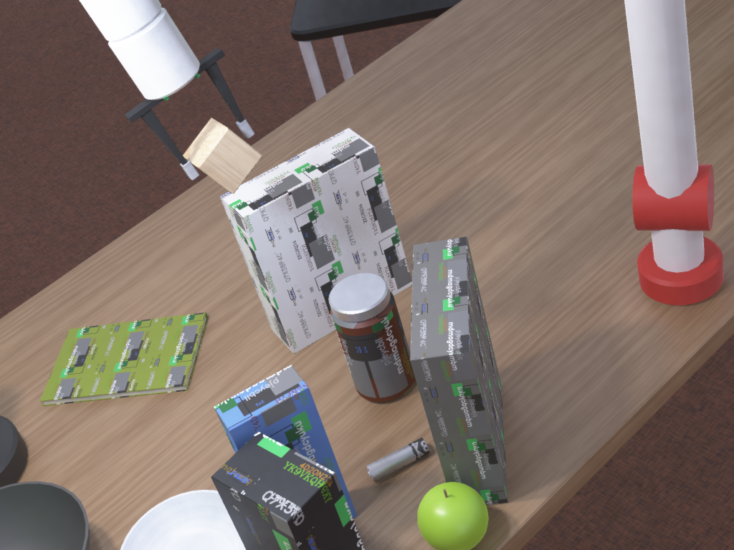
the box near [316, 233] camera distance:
1.32 meters
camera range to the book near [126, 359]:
1.44 meters
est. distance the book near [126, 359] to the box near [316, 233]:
0.30 meters
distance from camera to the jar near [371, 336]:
1.23 meters
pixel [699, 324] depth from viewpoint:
1.27 meters
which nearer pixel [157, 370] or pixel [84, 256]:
pixel [157, 370]
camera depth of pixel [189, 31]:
3.95 meters
